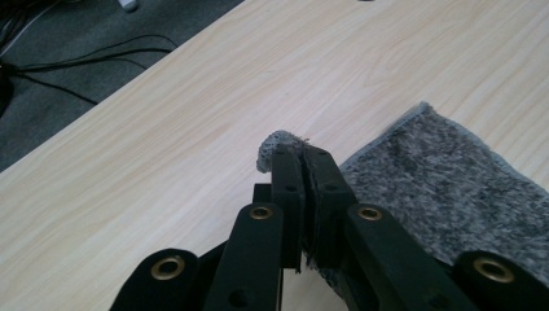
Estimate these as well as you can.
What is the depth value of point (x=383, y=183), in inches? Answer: 7.9 in
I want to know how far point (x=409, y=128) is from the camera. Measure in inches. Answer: 8.5 in
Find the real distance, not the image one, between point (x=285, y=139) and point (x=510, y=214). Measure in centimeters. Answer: 15.5 cm
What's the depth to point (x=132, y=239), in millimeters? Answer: 217 mm
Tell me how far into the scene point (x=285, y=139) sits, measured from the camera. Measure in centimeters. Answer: 15.5 cm
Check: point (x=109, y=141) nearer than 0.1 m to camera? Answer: nope
